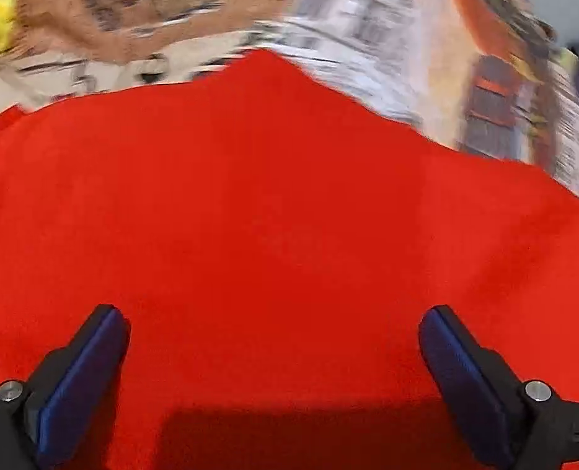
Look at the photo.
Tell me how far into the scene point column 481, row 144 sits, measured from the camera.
about 27.6 centimeters

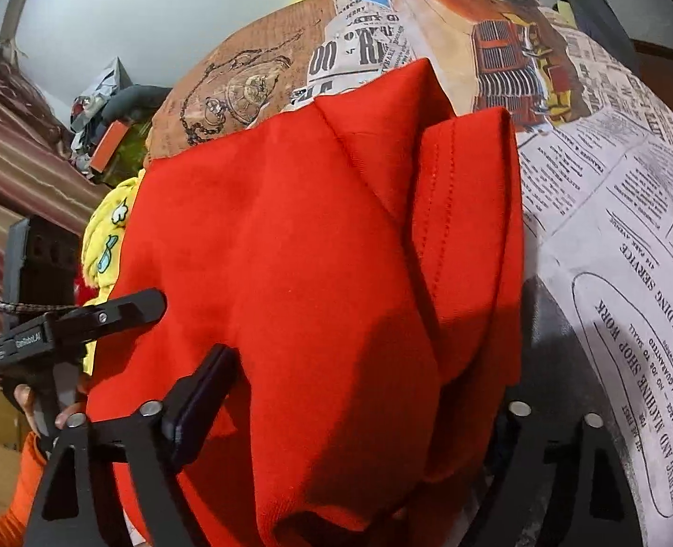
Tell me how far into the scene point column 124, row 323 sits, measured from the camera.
about 12.7 centimeters

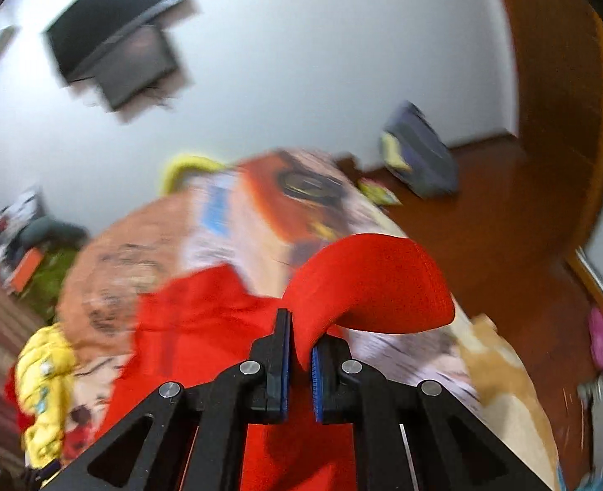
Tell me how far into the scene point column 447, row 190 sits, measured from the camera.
about 107.3 centimeters

